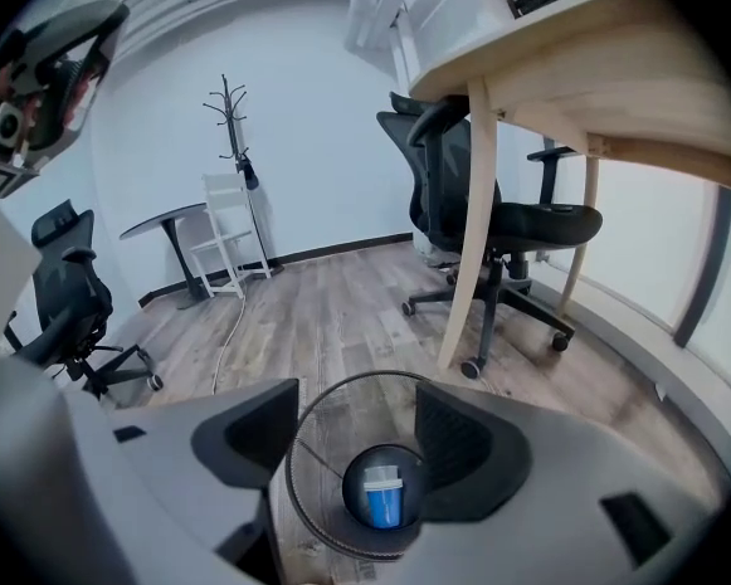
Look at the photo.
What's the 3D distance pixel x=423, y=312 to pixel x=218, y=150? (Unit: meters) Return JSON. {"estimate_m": 2.002}
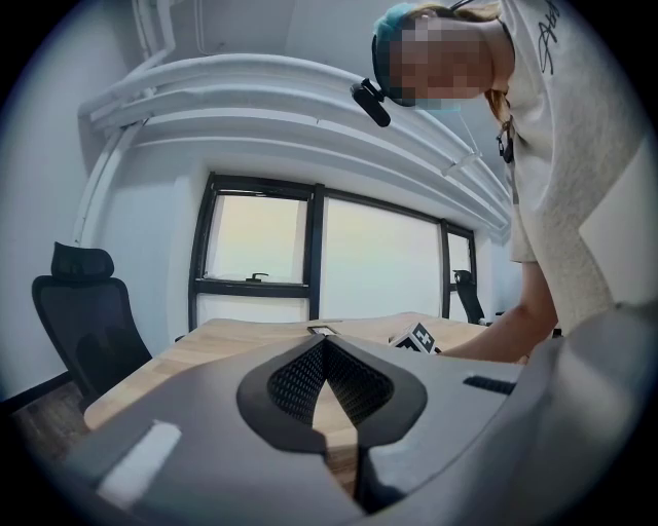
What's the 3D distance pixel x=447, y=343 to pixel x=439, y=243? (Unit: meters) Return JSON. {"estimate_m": 1.687}
